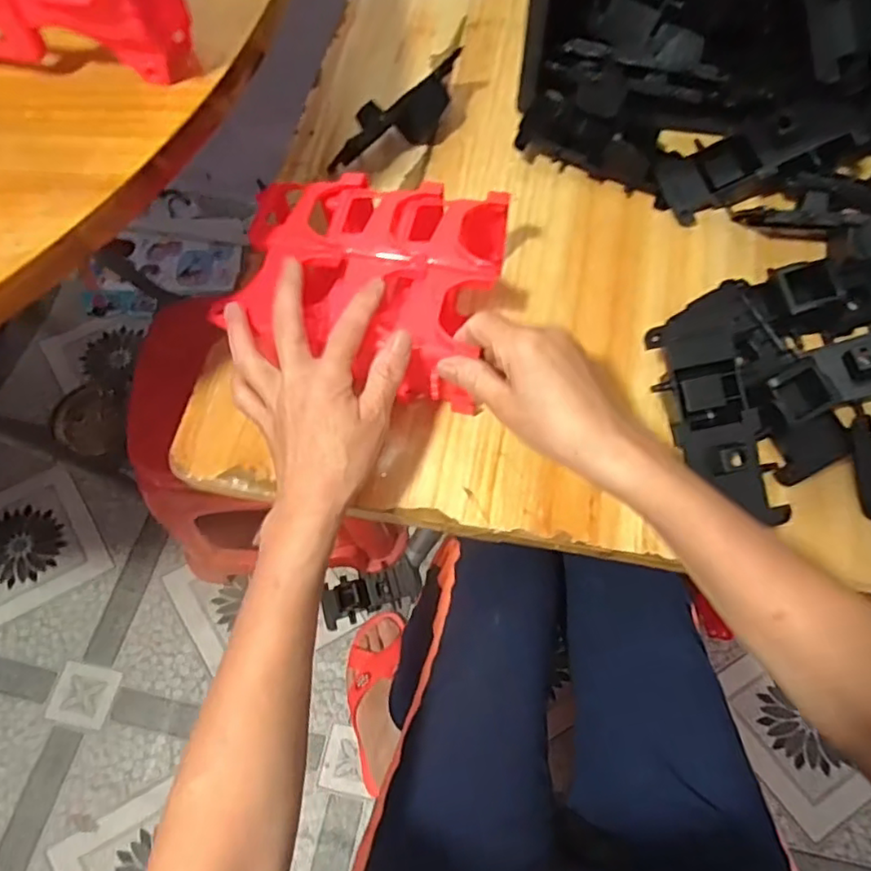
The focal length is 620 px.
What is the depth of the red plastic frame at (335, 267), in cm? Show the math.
Edge pixels: (249, 231), (499, 276)
Real size ≈ 18.8 cm
Size in the image = √((499 - 249)² + (276 - 231)²) = 254 px
Distance from the camera = focal length · real size / size in the image = 620 · 18.8 / 254 = 45.9 cm
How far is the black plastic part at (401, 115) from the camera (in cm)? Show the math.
Edge pixels: (328, 173), (461, 48)
Real size ≈ 16.2 cm
Size in the image = √((461 - 328)² + (173 - 48)²) = 183 px
Distance from the camera = focal length · real size / size in the image = 620 · 16.2 / 183 = 54.9 cm
